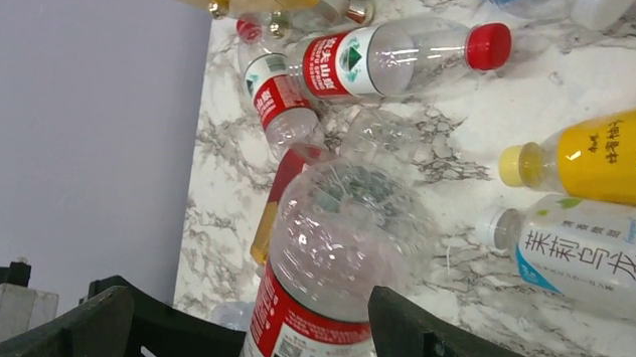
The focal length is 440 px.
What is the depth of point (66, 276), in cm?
78.0
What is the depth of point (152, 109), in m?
0.774
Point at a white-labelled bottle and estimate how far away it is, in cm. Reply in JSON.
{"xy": [608, 252], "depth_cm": 23.7}
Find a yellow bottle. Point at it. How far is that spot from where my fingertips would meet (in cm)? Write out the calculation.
Where the fingertips would meet: at (247, 294), depth ≈ 14.9 cm
Yellow bottle: at (633, 157), depth ≈ 23.4 cm
Forward = object depth - fingertip depth = 23.4 - 14.9 = 8.5 cm
Right of the fingertips ≈ 20.5 cm
Down from the fingertips ≈ -6.3 cm
Total distance = sqrt(forward^2 + right^2 + down^2) = sqrt(8.5^2 + 20.5^2 + (-6.3)^2) = 23.1 cm
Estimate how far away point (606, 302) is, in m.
0.246
